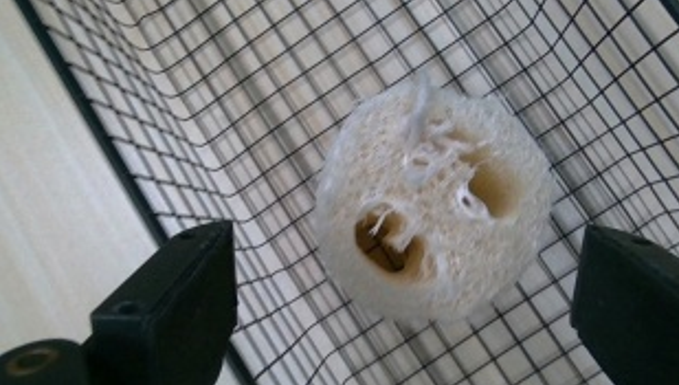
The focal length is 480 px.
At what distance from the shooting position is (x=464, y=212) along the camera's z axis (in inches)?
4.66

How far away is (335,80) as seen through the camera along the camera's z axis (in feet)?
0.684

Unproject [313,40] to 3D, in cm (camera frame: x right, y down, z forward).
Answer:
(-1.1, -6.6, 21.1)

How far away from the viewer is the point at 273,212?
0.208 meters

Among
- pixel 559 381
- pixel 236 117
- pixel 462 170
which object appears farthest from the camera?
pixel 236 117

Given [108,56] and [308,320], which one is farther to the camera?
[108,56]

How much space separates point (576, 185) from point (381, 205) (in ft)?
0.365

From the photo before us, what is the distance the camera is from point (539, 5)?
0.587 ft

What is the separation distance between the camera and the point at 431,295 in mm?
120

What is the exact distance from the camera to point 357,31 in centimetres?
20.9

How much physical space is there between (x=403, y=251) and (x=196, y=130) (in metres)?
0.130

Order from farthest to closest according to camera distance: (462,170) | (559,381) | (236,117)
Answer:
(236,117) → (559,381) → (462,170)

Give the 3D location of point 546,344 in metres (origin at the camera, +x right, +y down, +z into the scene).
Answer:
(0.083, 0.061, 0.186)

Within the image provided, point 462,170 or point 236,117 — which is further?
point 236,117

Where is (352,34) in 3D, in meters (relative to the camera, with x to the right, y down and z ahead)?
(0.006, -0.068, 0.207)

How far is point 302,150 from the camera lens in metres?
0.208

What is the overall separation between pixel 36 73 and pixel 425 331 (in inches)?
8.39

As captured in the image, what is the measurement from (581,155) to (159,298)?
0.577 ft

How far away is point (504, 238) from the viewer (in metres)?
0.119

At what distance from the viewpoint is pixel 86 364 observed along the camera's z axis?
0.064m

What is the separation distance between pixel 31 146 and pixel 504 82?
0.703 ft

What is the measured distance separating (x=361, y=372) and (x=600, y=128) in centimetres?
14.0

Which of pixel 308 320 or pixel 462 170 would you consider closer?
pixel 462 170
